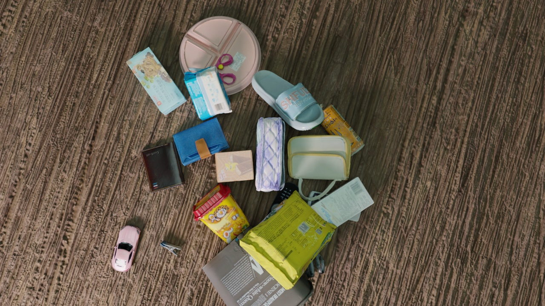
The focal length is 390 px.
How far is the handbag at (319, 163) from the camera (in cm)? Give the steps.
Edges: (319, 135), (319, 199)
Actual span across the line of sight ≈ 17.1 cm
Span in the image = 199 - 135 = 64 px
Depth = focal length × actual span / span in the image = 390 × 17.1 / 64 = 104.2 cm
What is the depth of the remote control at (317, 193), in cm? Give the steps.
Edges: (308, 195), (360, 215)
Actual span across the line of sight ≈ 15.5 cm
Span in the image = √((360 - 308)² + (215 - 195)²) = 56 px
Depth = focal length × actual span / span in the image = 390 × 15.5 / 56 = 107.9 cm
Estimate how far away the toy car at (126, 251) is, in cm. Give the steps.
Edges: (131, 226), (119, 271)
Actual span across the line of sight ≈ 12.6 cm
Span in the image = √((131 - 119)² + (271 - 226)²) = 47 px
Depth = focal length × actual span / span in the image = 390 × 12.6 / 47 = 104.6 cm
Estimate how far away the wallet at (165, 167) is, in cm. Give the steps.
Edges: (157, 146), (168, 188)
Actual span across the line of sight ≈ 11.8 cm
Span in the image = √((168 - 157)² + (188 - 146)²) = 43 px
Depth = focal length × actual span / span in the image = 390 × 11.8 / 43 = 107.0 cm
